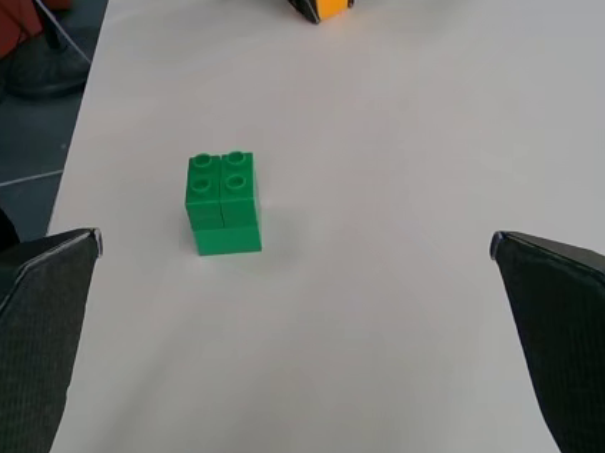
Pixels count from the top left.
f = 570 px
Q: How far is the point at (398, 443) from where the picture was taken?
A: Somewhere near 8.1 inches.
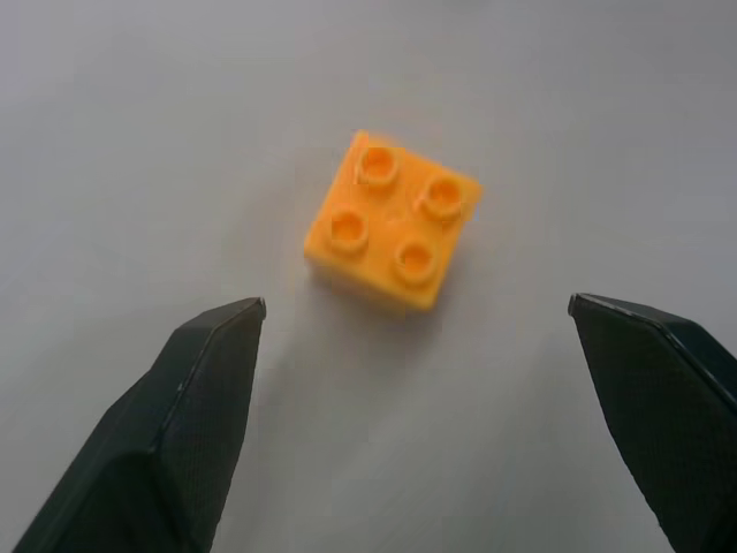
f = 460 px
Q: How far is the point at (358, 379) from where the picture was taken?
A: Somewhere near 4.9 inches.
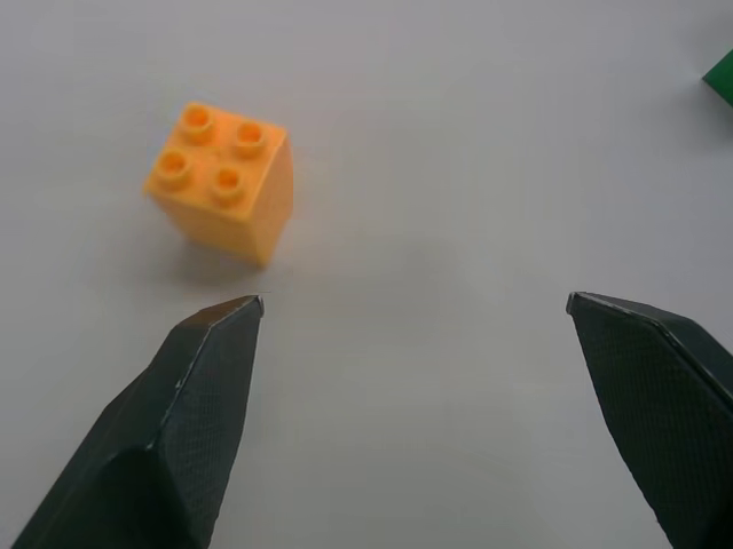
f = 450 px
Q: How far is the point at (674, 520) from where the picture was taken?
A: Somewhere near 2.6 inches.
